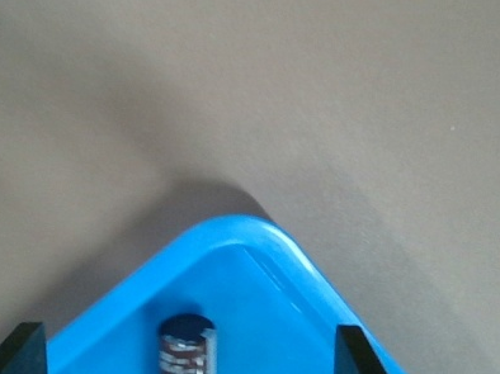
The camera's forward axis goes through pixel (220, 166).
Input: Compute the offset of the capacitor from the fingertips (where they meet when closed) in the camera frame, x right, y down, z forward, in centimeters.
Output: (-0.5, 3.5, 7.0)
